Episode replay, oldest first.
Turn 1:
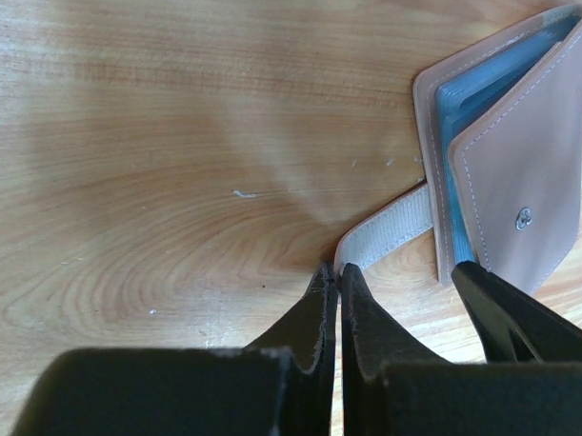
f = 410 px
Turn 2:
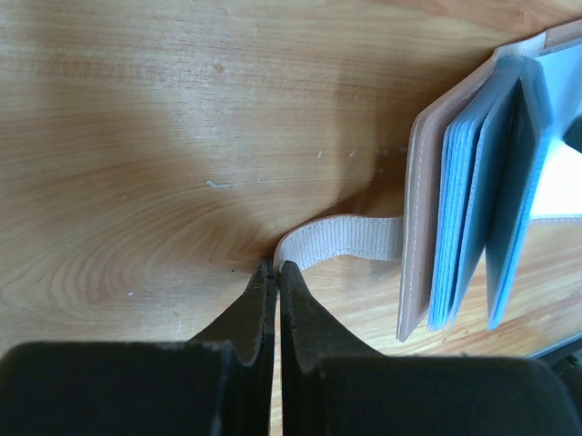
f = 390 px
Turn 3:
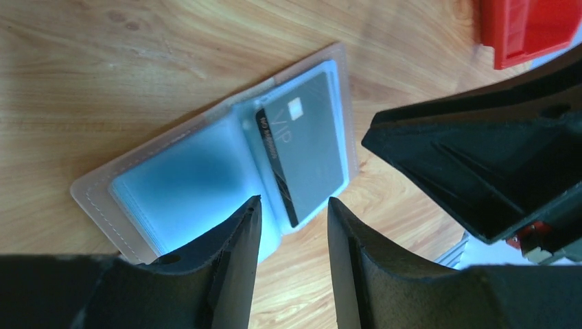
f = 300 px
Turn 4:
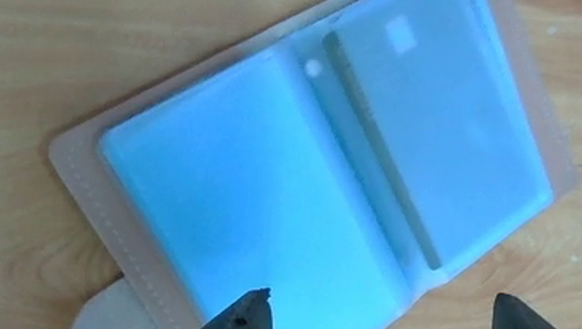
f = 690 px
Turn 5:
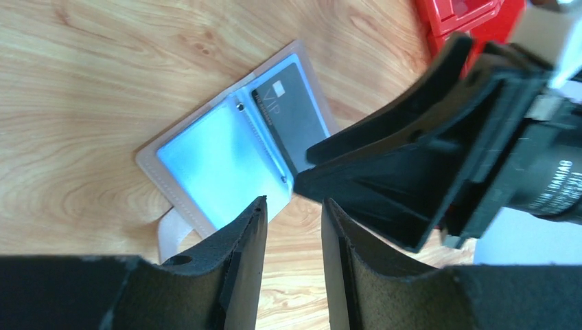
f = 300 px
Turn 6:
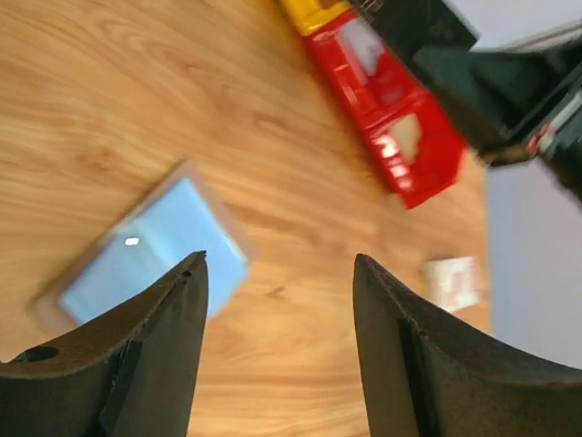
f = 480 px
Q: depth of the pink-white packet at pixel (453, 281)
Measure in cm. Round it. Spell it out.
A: sixty-five centimetres
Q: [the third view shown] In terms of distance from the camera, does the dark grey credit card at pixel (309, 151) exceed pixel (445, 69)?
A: no
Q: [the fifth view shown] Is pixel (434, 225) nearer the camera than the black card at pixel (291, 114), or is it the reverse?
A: pixel (434, 225)
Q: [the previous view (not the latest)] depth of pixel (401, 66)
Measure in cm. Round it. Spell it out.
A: thirty-six centimetres
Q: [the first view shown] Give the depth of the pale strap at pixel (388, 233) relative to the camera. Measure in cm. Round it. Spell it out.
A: sixteen centimetres
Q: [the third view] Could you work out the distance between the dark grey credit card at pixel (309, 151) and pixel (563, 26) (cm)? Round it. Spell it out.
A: thirty-four centimetres
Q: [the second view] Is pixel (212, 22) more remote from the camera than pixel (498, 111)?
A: no
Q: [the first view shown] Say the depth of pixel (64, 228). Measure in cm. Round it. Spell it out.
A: eleven centimetres
